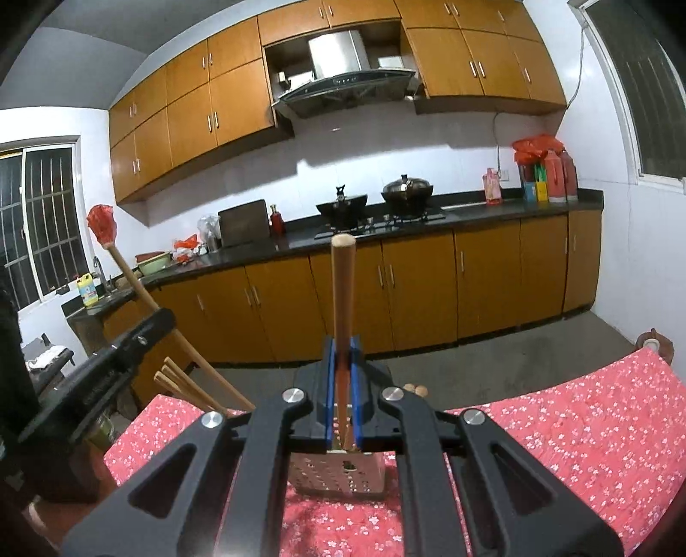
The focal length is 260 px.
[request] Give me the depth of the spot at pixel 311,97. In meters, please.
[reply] Roughly 1.246 meters.
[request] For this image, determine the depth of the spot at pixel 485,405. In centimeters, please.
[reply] Roughly 35.9 centimeters.
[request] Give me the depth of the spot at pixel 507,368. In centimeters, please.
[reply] Roughly 115.5 centimeters.
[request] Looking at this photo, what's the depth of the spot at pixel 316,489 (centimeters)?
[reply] Roughly 26.3 centimeters.
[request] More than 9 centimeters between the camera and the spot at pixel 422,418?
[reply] Nope.
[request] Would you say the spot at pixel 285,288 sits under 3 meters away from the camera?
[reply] Yep.
